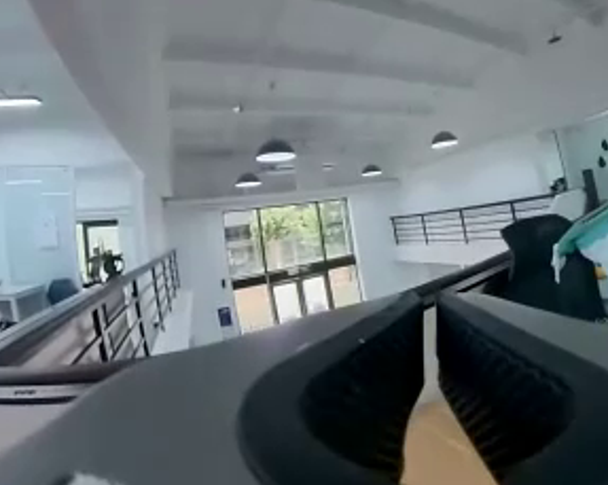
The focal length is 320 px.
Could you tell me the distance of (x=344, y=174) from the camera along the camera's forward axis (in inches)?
293.55

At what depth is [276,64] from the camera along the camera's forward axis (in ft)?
13.923

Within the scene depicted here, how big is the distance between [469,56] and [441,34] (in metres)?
1.029

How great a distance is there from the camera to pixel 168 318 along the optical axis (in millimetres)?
5332

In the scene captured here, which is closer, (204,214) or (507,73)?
(507,73)

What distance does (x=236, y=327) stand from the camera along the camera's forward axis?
7776 millimetres

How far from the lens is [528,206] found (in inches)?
194.82

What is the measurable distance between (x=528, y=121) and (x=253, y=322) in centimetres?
728.2

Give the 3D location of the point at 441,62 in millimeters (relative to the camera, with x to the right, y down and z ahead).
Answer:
(2251, -3100, 4559)

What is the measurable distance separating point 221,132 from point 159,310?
11.516ft

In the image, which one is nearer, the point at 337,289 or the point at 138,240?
the point at 138,240

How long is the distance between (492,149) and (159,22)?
586.1 centimetres

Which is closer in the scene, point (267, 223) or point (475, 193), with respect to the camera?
point (475, 193)

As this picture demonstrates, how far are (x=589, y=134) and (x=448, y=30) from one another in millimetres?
3257

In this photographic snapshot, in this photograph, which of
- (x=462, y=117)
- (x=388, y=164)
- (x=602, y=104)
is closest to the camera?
(x=602, y=104)

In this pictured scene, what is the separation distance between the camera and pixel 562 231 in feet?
2.742

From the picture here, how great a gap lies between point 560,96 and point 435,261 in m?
4.445

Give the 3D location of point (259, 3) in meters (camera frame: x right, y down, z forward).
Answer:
(-0.696, -2.563, 3.060)

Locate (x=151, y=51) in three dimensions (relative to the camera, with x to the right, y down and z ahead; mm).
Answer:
(-2111, -2205, 3715)

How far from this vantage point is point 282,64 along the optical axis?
425.9 cm

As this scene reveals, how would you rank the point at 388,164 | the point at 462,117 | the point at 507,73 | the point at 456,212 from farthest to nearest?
the point at 388,164, the point at 456,212, the point at 462,117, the point at 507,73

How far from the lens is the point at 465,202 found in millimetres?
6082

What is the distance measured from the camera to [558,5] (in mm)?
2556
